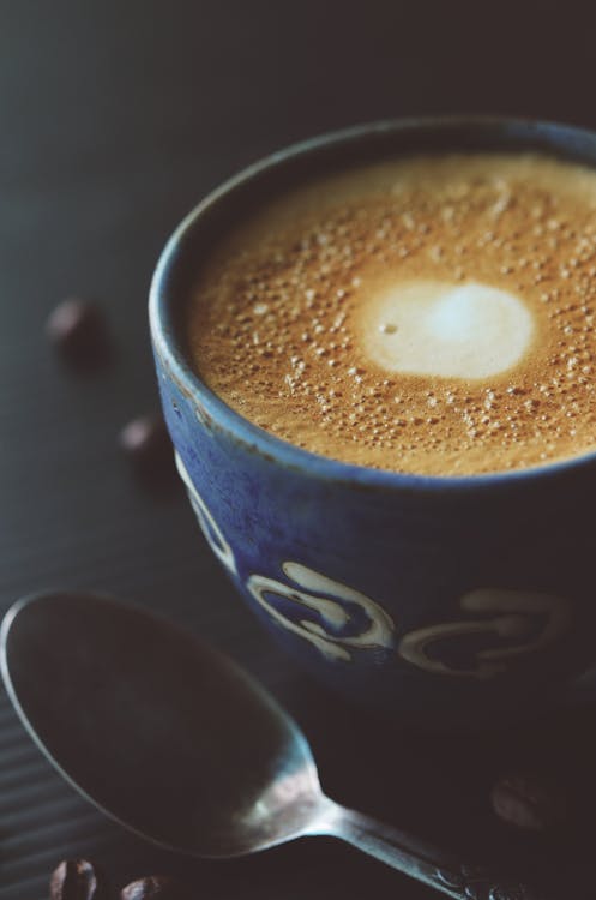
**In this picture, how far from the camera is the coffee bean at (529, 802)?**
0.253 m

**In terms of depth, which comes first from the camera: pixel (391, 460) or pixel (90, 477)?**
Pixel (391, 460)

**What is the distance between the camera and pixel (417, 207)?**
0.288 m

